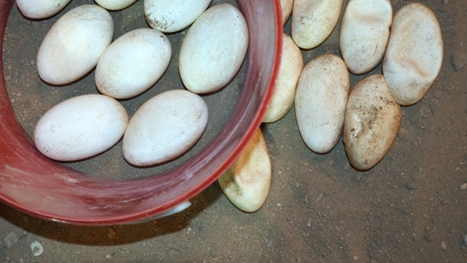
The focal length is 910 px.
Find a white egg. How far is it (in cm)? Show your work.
Location: (413, 53)
Edge pixels: (405, 104), (420, 3)
Size in the image = sqrt((420 - 405)^2 + (104 - 3)^2) = 102 px
Real size ≈ 7.4 cm
Distance = focal length * real size / size in the image = 910 * 7.4 / 102 = 66.0 cm
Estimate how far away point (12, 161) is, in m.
0.617
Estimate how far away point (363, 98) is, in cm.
64.4
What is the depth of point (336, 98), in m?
0.647
